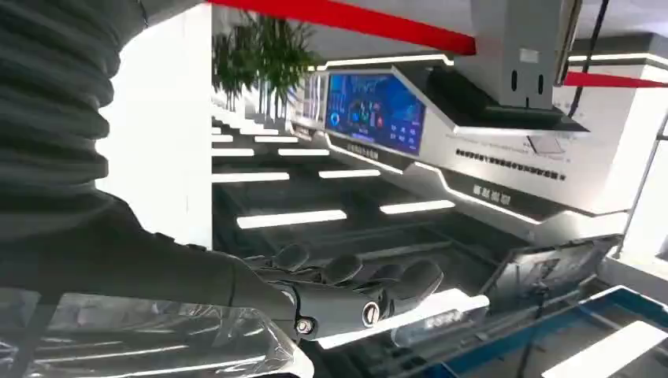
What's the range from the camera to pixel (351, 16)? 0.69 metres
